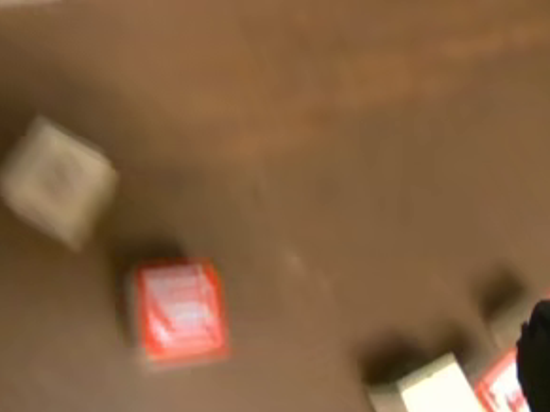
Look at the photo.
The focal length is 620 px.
<question>How wide does the hand have to open to take the red-edged block @ (x=180, y=301)? Reply in plain English.</question>
<answer>It's about 3.3 centimetres across.</answer>
